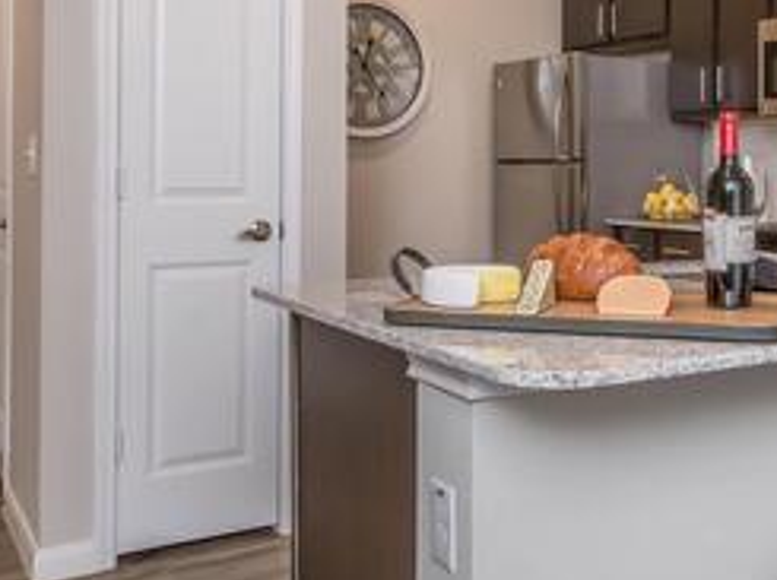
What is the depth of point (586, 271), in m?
1.768
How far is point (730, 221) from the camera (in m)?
1.739
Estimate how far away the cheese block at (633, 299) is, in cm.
163.3
